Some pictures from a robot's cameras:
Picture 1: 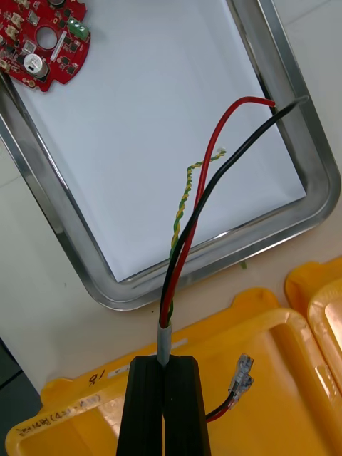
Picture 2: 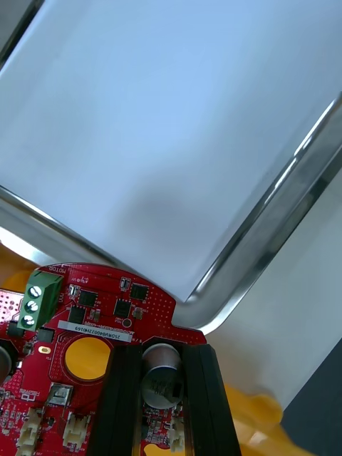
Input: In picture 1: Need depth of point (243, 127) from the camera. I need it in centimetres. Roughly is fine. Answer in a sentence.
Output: The distance between the lens and point (243, 127) is 27cm.
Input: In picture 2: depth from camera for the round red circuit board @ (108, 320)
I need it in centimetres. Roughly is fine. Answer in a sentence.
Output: Looking through the camera, the round red circuit board @ (108, 320) is about 12cm away.
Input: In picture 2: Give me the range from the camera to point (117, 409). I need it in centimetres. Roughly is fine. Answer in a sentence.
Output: Seen from the camera, point (117, 409) lies at a depth of 7cm.
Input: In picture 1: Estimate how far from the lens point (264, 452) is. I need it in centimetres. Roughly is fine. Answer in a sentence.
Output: The image puts point (264, 452) at a depth of 34cm.
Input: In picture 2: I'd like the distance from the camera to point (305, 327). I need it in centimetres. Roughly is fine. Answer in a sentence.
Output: The camera is separated from point (305, 327) by 27cm.
